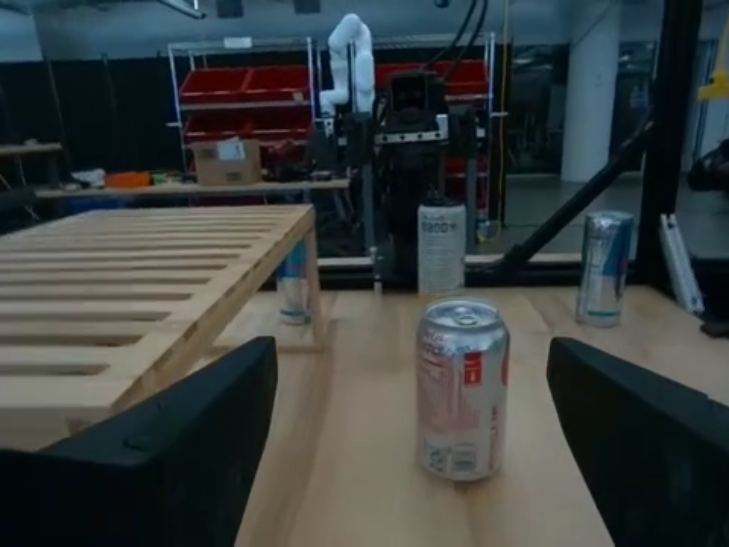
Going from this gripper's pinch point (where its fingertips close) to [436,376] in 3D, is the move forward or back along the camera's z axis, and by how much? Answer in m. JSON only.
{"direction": "forward", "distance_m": 0.225}

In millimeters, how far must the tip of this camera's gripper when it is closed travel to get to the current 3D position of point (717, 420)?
56

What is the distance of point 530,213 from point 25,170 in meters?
3.98

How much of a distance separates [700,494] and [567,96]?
16.518ft

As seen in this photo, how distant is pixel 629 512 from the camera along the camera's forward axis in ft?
0.26

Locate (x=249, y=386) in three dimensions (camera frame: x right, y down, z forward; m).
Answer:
(-0.020, 0.020, 0.087)

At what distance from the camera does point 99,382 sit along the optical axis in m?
0.17

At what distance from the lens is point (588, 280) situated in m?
0.60

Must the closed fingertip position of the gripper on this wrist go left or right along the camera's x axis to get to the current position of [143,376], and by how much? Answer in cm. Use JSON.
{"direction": "left", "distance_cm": 9.4}

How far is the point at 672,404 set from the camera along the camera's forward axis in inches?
2.82

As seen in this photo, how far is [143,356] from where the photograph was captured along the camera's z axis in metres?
0.19

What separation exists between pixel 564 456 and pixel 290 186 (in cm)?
254.6

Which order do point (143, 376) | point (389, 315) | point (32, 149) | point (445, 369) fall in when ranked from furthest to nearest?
point (32, 149) → point (389, 315) → point (445, 369) → point (143, 376)

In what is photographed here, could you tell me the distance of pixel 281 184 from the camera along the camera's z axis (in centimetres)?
279.2

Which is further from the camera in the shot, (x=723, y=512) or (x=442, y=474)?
(x=442, y=474)

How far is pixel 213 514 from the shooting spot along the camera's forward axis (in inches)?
2.93

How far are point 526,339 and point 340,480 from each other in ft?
1.02

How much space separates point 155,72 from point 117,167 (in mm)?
871

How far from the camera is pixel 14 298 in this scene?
0.27m

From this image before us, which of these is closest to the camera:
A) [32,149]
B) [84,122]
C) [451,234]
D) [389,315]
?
[451,234]

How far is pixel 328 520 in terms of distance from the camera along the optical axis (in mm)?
327

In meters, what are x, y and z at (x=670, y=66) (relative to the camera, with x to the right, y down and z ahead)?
(0.426, -0.288, 0.668)

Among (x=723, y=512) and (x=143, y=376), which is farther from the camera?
(x=143, y=376)

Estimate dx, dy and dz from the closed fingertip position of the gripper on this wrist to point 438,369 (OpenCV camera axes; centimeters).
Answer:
(3.7, 4.5, 22.3)

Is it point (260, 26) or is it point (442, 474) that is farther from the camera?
point (260, 26)

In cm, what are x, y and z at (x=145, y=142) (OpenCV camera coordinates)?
(-185.9, -111.4, 422.0)
